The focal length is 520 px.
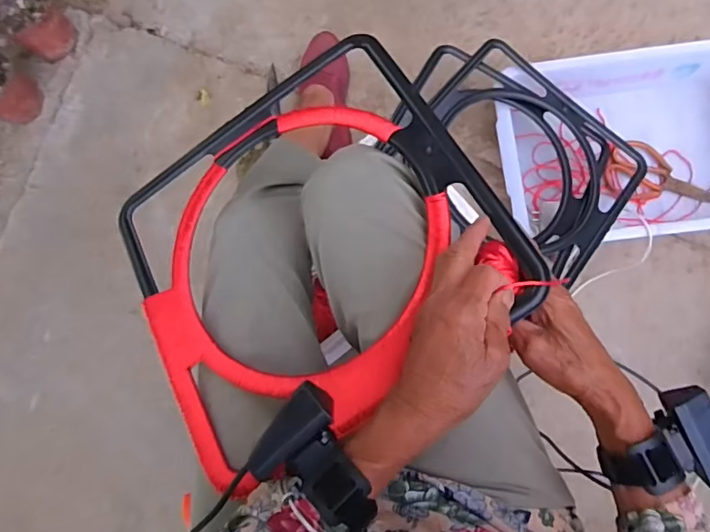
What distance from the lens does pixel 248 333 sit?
1.604ft

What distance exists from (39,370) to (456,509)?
83.8 cm

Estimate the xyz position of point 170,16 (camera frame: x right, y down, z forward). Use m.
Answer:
(-0.345, -0.469, 1.002)

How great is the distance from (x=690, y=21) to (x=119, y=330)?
3.873 ft

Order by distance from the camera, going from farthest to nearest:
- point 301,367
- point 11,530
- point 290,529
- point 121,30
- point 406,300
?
point 121,30 > point 11,530 > point 301,367 > point 406,300 > point 290,529

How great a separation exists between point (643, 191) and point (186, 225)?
2.436 feet

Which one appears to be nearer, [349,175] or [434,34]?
[349,175]

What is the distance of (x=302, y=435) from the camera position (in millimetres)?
365

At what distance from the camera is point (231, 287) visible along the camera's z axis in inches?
19.71

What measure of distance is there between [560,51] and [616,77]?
111mm

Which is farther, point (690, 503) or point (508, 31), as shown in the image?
point (508, 31)

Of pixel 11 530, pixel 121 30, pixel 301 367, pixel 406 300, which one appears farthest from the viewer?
pixel 121 30

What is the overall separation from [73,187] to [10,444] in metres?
0.461

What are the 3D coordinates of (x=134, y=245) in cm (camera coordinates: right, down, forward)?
(-22.4, -2.1, 54.8)

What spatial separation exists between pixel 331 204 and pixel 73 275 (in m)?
0.734

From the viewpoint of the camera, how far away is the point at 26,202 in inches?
39.12

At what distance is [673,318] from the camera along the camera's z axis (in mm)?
828

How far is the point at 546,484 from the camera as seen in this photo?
0.429 m

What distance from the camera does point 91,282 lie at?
0.983 m

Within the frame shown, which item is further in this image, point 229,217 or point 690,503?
point 229,217

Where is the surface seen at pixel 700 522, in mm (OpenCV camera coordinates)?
(238, 177, 345)

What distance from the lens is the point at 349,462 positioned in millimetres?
346

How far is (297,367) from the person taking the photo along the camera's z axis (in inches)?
19.44
